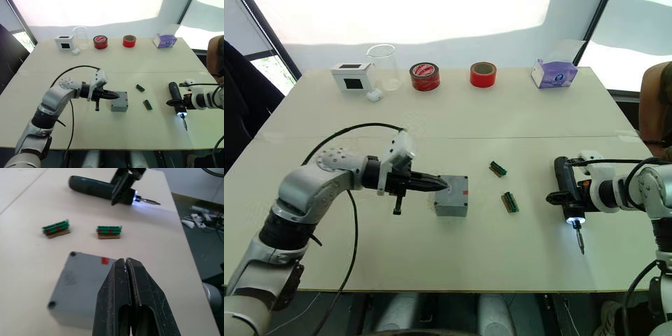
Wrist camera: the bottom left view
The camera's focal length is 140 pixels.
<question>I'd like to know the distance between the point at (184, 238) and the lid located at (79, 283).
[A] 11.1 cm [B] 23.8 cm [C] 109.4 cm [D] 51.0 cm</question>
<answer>[B]</answer>
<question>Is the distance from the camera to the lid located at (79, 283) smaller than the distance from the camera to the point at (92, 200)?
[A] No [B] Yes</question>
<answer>[B]</answer>
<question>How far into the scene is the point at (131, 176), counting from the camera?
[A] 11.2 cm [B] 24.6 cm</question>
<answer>[B]</answer>
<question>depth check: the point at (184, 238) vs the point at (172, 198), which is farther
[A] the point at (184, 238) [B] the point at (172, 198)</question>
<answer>[B]</answer>
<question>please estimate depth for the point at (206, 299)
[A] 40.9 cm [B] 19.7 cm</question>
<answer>[B]</answer>
